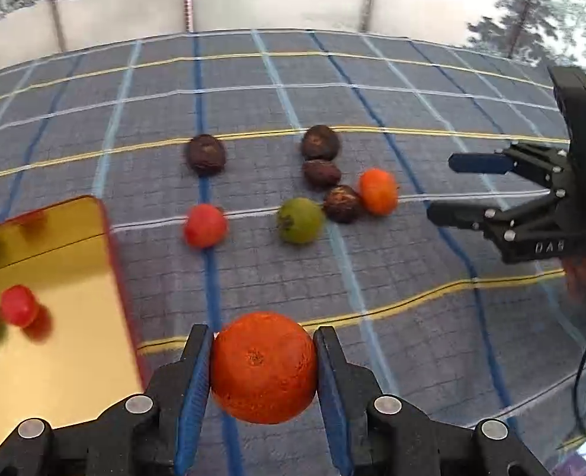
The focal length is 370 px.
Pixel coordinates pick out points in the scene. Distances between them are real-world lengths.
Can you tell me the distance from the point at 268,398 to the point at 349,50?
1.953 ft

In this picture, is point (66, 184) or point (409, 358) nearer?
point (409, 358)

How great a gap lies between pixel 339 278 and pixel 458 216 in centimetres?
10.0

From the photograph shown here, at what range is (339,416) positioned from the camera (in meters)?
0.079

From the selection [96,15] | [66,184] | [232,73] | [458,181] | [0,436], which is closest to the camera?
[0,436]

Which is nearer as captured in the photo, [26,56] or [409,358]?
[409,358]

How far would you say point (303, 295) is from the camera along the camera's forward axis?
0.261 meters

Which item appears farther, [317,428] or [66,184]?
[66,184]

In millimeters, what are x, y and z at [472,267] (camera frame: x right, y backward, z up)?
(159, -293, -25)

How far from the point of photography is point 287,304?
0.255 metres

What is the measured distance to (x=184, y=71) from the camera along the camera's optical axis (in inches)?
18.05

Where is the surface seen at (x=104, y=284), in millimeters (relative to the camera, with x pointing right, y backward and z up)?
(-140, -245, -35)

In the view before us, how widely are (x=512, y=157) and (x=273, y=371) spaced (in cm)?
27.4

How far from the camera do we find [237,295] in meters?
0.255

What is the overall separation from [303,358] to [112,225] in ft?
0.780

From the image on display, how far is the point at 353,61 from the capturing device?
1.724 feet

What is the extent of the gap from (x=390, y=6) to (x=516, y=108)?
555 mm

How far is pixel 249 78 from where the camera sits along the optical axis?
0.454 meters

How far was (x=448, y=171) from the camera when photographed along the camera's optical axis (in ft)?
1.226

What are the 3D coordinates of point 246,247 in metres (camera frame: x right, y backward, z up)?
(-0.036, -0.282, -0.008)

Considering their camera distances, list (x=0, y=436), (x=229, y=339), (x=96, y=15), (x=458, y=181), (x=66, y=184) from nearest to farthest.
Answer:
1. (x=229, y=339)
2. (x=0, y=436)
3. (x=66, y=184)
4. (x=458, y=181)
5. (x=96, y=15)

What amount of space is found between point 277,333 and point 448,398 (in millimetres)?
179

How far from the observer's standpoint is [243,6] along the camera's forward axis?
0.811 meters
